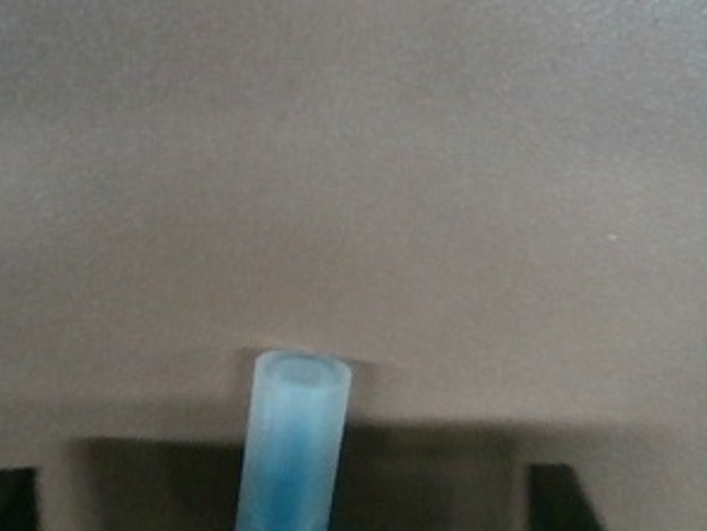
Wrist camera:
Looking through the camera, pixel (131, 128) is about 14.4 cm away.
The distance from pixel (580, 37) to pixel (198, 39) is 5.8 cm.
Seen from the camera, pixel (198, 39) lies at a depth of 13.9 cm.
